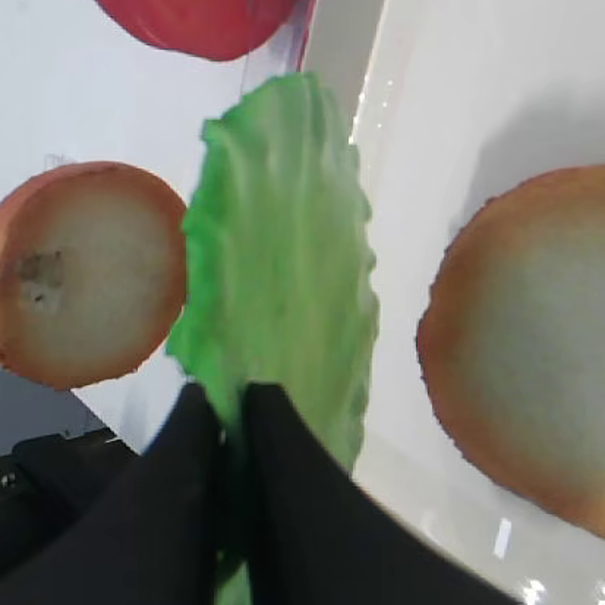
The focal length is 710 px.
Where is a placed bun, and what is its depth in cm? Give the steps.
Pixel: (560, 324)
Edge pixels: (558, 170), (558, 514)
Apparent size = 514 - 170 = 344 px
True size: about 9.0 cm
Distance = focal length * true size / apparent size = 710 * 9.0 / 344 = 18.6 cm
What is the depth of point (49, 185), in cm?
26.1
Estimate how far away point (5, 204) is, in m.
0.260
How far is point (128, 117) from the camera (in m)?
0.360
